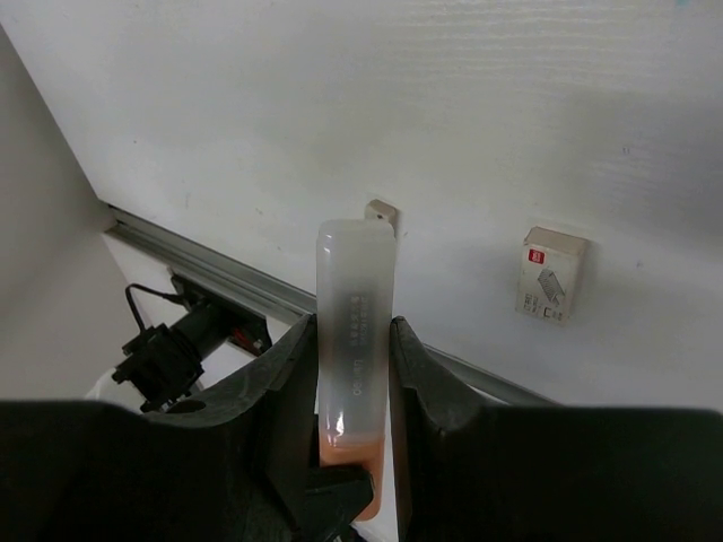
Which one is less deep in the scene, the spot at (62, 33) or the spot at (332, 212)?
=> spot at (332, 212)
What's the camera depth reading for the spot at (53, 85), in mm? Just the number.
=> 528
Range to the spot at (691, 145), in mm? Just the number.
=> 183
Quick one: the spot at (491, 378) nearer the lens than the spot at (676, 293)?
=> no
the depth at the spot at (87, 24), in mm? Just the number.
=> 406
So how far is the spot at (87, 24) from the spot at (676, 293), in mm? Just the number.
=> 515
